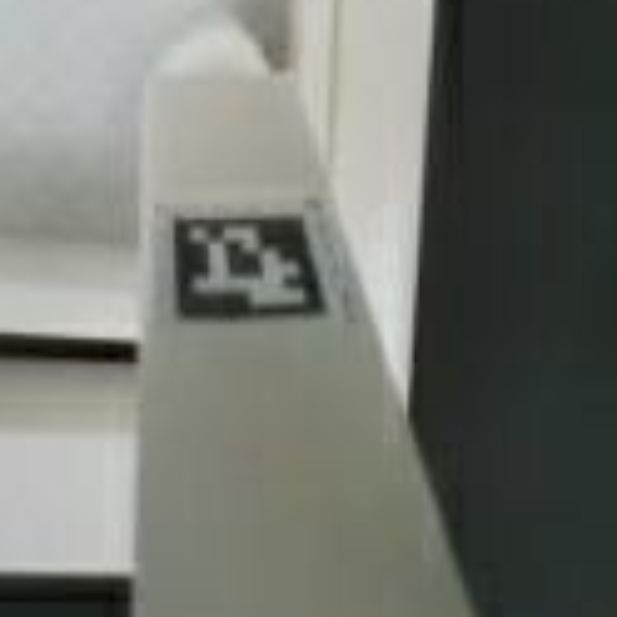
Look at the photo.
### How much distance separates the camera from the point at (455,256)?
I'd say 0.221 meters.

### How much distance separates the camera from the point at (2,62)?
I'd say 0.191 meters.

### How much distance separates the camera from the point at (161,495)?
I'd say 0.084 meters.

